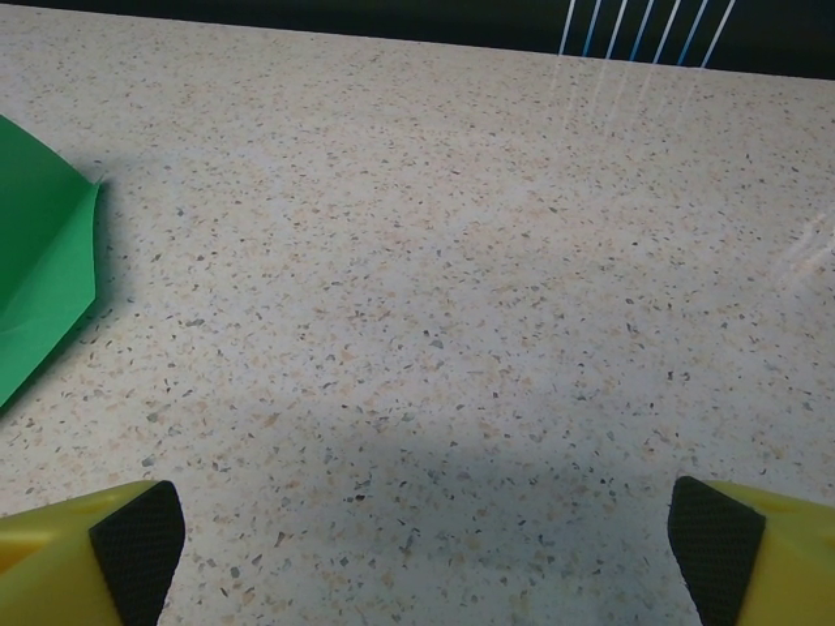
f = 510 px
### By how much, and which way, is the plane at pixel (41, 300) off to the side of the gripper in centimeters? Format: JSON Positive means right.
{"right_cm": -16.0}

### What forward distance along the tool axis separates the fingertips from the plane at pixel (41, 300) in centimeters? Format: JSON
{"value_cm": 12.4}

